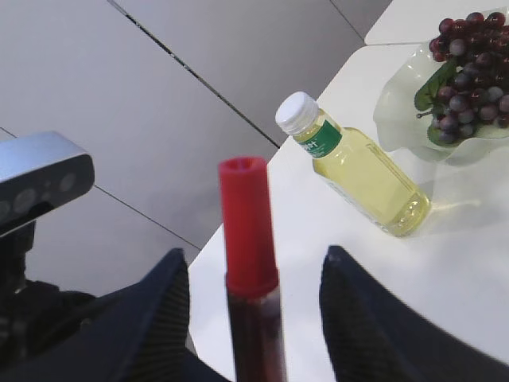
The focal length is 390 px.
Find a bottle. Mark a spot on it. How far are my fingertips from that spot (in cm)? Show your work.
Where the fingertips would meet: pixel (252, 257), depth ≈ 12.1 cm
Bottle: pixel (348, 161), depth ≈ 39.5 cm
Forward = object depth - fingertip depth = 39.5 - 12.1 = 27.4 cm
Right of the fingertips ≈ 9.5 cm
Down from the fingertips ≈ -4.0 cm
Total distance = √(forward² + right² + down²) = √(27.4² + 9.5² + (-4.0)²) = 29.3 cm
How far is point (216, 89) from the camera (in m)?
1.087
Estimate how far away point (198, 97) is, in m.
1.074
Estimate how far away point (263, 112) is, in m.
1.157
